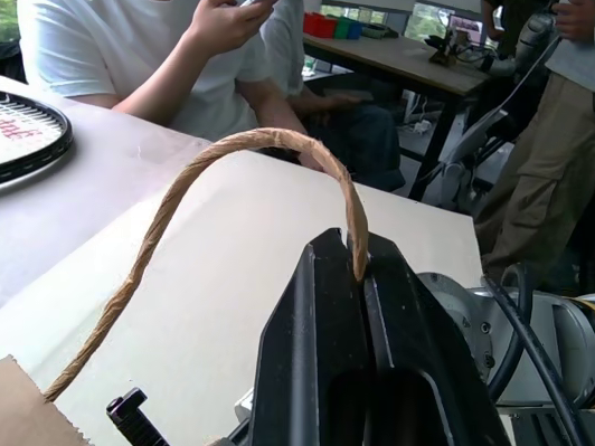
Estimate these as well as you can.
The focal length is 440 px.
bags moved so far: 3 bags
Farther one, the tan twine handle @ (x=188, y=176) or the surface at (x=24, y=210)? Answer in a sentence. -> The surface at (x=24, y=210), it's more distant.
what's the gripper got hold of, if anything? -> a twisted brown cord handle
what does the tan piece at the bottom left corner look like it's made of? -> brown paper or cardboard
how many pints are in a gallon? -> 8 pints
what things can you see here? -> gripper, twisted paper handle, racket, tables, people
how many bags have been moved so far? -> 3 bags have been moved so far.
